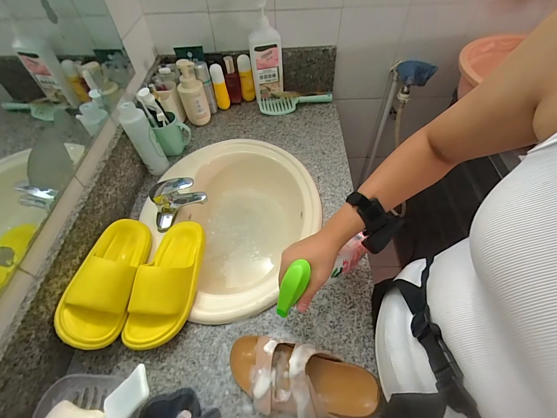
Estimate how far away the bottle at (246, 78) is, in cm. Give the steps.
Edge pixels: (242, 54), (250, 101)
Actual size across the line of sight ≈ 16.5 cm
Size in the image = √((250 - 242)² + (101 - 54)²) = 48 px
Focal length ≈ 280 px
Distance from the camera = focal length · actual size / size in the image = 280 · 16.5 / 48 = 96.2 cm
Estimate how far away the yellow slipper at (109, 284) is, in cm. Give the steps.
Edge pixels: (132, 219), (77, 348)
Actual size across the line of sight ≈ 27.3 cm
Size in the image = √((132 - 77)² + (348 - 219)²) = 140 px
Distance from the camera = focal length · actual size / size in the image = 280 · 27.3 / 140 = 54.6 cm
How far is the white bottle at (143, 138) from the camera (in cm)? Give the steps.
Edge pixels: (124, 102), (162, 175)
Actual size across the line of sight ≈ 21.8 cm
Size in the image = √((162 - 124)² + (175 - 102)²) = 82 px
Distance from the camera = focal length · actual size / size in the image = 280 · 21.8 / 82 = 74.4 cm
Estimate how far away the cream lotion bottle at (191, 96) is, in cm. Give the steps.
Edge pixels: (181, 59), (202, 125)
Actual size across the line of sight ≈ 21.9 cm
Size in the image = √((202 - 181)² + (125 - 59)²) = 69 px
Distance from the camera = focal length · actual size / size in the image = 280 · 21.9 / 69 = 88.9 cm
